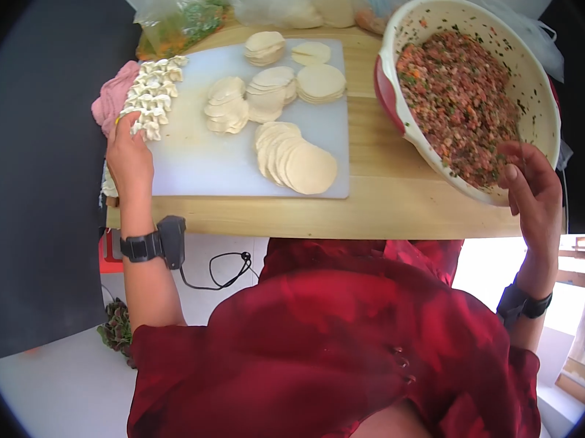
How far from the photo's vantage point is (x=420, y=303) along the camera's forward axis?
178 millimetres

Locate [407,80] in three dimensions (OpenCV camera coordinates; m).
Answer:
(0.157, -0.192, 0.237)

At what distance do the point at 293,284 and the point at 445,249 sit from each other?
0.444 m

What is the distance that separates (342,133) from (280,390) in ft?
1.040

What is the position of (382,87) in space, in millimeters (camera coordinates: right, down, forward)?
(97, -143, 200)

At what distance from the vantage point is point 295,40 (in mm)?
319

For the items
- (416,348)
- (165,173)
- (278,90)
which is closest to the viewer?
(416,348)

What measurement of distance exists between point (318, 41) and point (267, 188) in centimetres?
29.4

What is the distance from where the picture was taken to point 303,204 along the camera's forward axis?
1.023ft

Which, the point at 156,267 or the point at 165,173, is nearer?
the point at 156,267

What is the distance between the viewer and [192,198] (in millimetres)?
335

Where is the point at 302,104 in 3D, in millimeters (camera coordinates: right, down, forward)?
(15, -175, 311)

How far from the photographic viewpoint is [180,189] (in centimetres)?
33.0

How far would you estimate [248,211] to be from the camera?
1.064ft

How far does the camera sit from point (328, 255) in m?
0.360

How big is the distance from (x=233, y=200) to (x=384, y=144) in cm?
24.1

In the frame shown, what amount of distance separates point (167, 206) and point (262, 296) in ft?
0.825

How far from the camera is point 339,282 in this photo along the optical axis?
7.87 inches

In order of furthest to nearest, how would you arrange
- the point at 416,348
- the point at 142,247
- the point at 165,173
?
the point at 165,173, the point at 142,247, the point at 416,348

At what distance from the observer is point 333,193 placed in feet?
1.000

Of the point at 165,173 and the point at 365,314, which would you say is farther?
the point at 165,173

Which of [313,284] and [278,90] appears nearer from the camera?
[313,284]

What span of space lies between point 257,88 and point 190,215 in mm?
225
